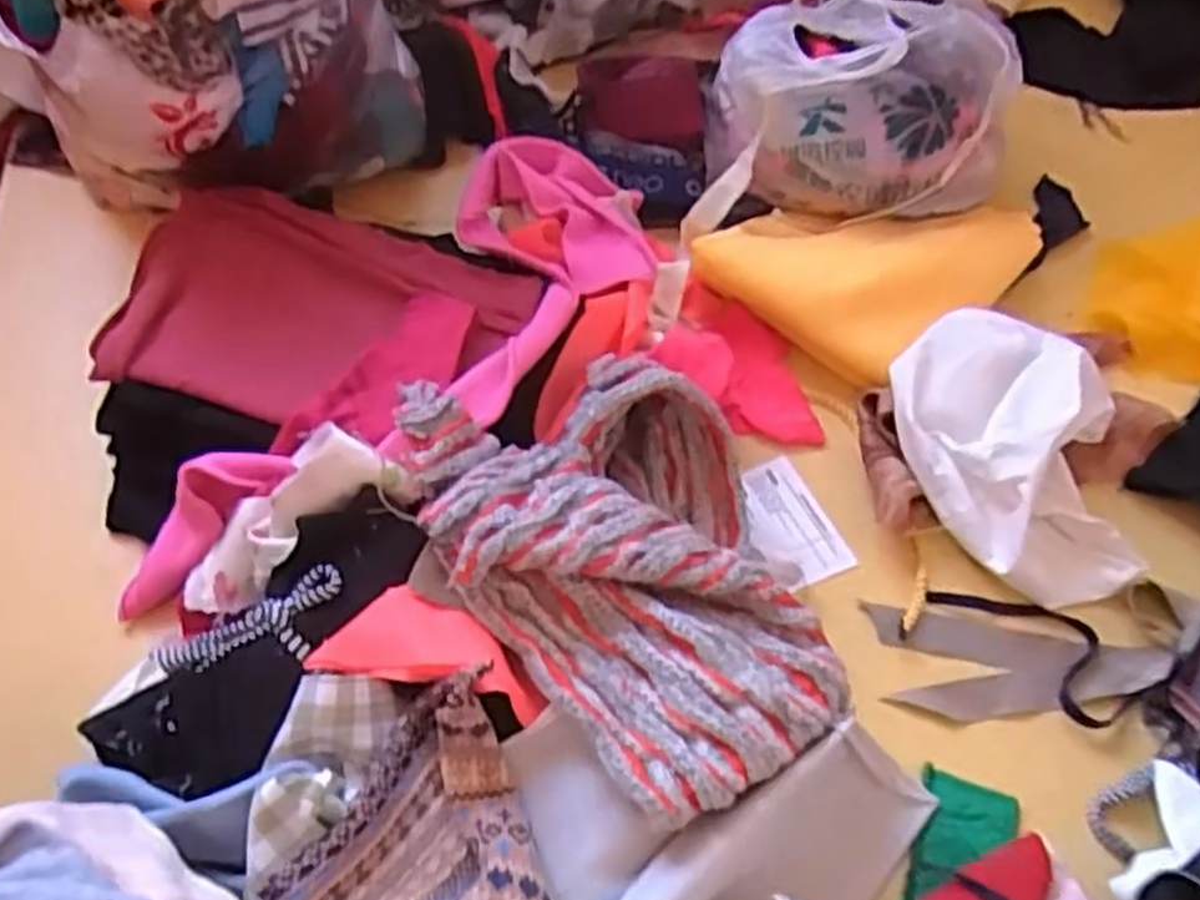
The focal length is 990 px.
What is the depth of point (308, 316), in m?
0.66
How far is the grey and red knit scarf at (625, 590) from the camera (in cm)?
58.9
